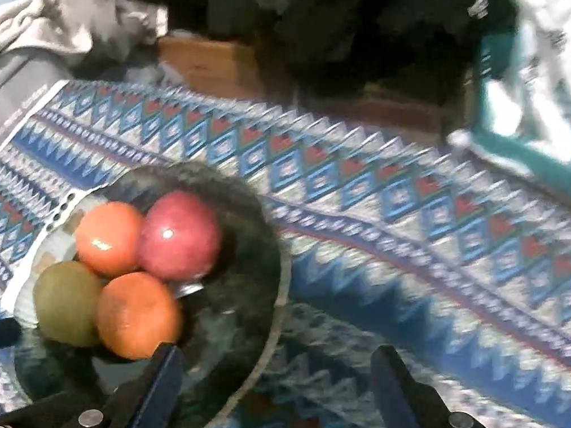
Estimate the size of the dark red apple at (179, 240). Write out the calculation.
Real size ≈ 6.3 cm
Edges: (166, 279), (195, 196)
Apparent size = sqrt((195 - 166)^2 + (279 - 196)^2) = 88 px
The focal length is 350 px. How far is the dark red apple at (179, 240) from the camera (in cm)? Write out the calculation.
Depth = focal length * real size / apparent size = 350 * 6.3 / 88 = 25.1 cm
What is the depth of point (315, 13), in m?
0.384
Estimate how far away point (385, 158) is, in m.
0.283
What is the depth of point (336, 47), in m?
0.436
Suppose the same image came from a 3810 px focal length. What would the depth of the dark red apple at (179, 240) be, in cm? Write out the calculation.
Depth = focal length * real size / apparent size = 3810 * 6.3 / 88 = 272.8 cm
